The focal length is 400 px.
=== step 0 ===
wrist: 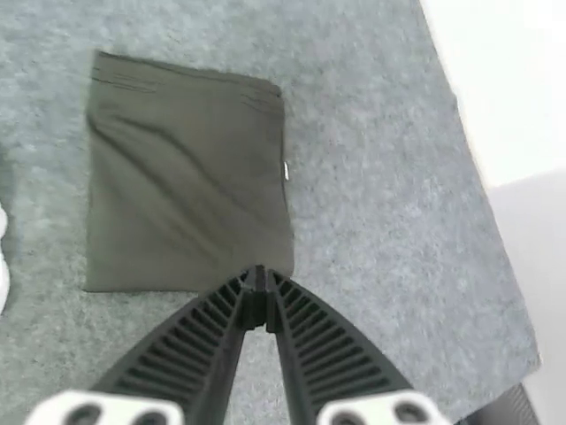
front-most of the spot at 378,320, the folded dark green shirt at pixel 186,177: The folded dark green shirt at pixel 186,177.
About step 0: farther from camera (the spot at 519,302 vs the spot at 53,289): The spot at 519,302.
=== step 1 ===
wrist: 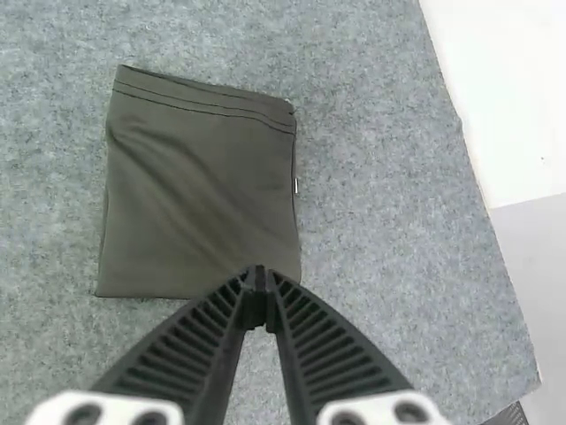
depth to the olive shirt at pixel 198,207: 0.314 m.
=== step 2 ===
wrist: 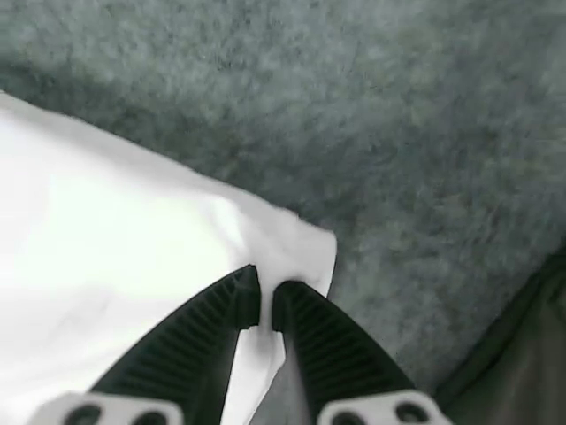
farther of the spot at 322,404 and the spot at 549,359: The spot at 549,359.
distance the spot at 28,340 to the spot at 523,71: 0.241 m.
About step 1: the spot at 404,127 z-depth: 0.416 m.
